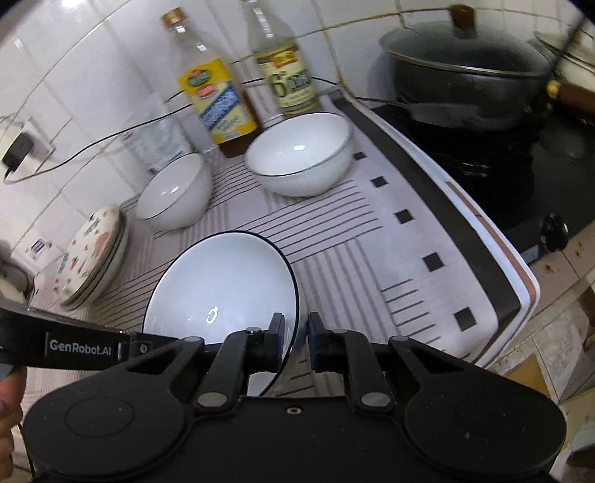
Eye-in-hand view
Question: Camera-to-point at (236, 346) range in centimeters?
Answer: The point at (236, 346) sits about 8 centimeters away.

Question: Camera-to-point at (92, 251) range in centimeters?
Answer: The point at (92, 251) sits about 40 centimeters away.

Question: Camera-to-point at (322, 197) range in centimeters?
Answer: The point at (322, 197) sits about 30 centimeters away.

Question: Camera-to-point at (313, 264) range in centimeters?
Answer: The point at (313, 264) sits about 25 centimeters away.

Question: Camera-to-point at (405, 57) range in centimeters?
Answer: The point at (405, 57) sits about 25 centimeters away.

